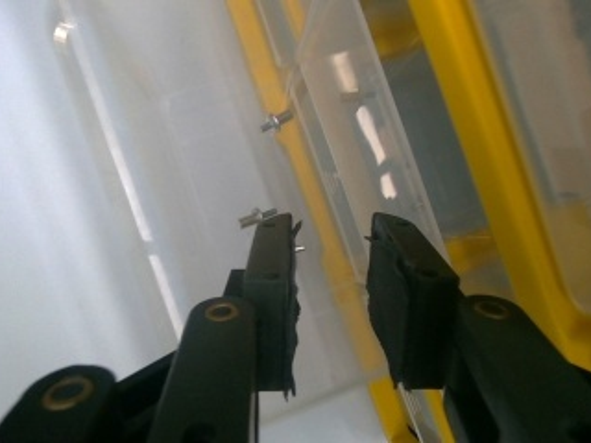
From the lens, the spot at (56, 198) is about 277 millimetres away.
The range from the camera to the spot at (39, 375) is 268 millimetres.
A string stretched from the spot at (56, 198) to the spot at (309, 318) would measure 198 millimetres.
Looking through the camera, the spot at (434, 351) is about 79 millimetres away.
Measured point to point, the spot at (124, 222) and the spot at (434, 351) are 253 millimetres apart.
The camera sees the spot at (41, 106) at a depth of 278 millimetres.
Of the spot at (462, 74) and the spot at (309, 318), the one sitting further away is the spot at (309, 318).
